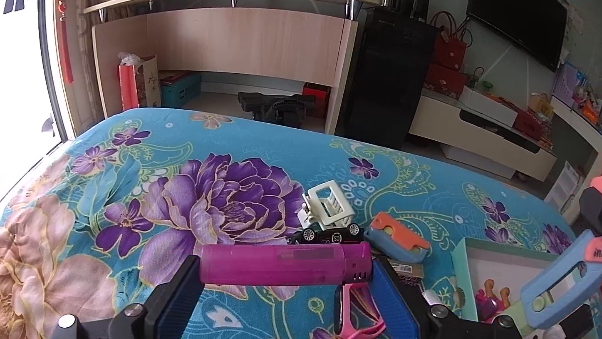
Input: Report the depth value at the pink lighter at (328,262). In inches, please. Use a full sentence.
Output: The range from the camera to the pink lighter at (328,262) is 4.4in.
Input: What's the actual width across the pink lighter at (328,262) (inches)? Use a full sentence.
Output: To fit around the pink lighter at (328,262), the fingers should spread 0.7in.
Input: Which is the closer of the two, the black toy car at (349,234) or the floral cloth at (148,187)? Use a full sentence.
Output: Depth-wise, of the black toy car at (349,234) and the floral cloth at (148,187), the nearer is the black toy car.
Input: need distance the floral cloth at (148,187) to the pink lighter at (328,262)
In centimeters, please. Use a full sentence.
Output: The estimated distance from the pink lighter at (328,262) to the floral cloth at (148,187) is 25.4cm.
